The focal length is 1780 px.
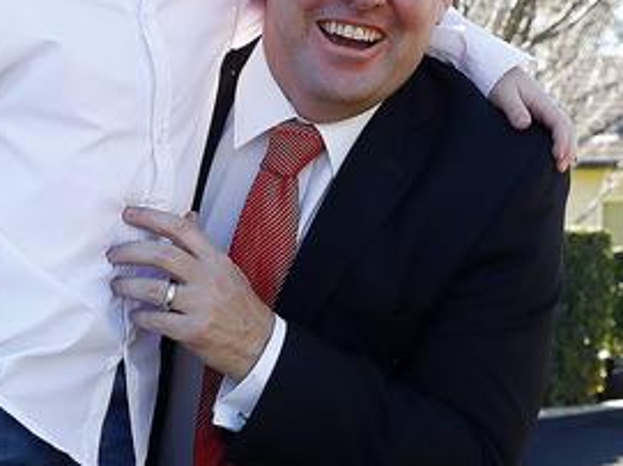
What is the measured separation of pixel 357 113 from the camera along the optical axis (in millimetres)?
3104

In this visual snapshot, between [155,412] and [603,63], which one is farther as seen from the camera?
[603,63]

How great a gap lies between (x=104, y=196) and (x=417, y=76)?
2.25 feet

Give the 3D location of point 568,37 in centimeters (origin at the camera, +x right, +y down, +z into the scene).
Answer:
(189, -143, 1297)

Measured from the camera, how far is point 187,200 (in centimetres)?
304

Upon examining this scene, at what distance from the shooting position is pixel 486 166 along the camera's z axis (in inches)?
120

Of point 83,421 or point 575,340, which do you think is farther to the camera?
point 575,340

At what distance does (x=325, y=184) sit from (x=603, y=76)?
12904 mm

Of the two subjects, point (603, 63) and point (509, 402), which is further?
point (603, 63)

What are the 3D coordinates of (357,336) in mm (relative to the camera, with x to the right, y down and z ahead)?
(78, 174, 3030)

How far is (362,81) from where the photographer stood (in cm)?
299

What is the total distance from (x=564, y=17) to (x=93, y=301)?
919 centimetres

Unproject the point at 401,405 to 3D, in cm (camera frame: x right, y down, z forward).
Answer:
(14, 28, 288)

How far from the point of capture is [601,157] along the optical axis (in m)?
28.6

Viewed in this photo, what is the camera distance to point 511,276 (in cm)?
300

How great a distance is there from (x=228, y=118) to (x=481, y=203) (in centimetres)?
50

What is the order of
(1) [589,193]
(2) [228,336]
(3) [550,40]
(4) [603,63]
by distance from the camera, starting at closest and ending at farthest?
(2) [228,336] → (3) [550,40] → (4) [603,63] → (1) [589,193]

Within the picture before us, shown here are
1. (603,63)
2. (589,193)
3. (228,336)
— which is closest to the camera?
(228,336)

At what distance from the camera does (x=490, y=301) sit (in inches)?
117

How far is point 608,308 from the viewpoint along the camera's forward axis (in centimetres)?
1278

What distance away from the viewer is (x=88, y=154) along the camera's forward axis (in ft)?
9.33

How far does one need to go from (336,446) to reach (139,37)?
29.2 inches

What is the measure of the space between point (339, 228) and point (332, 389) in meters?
0.31
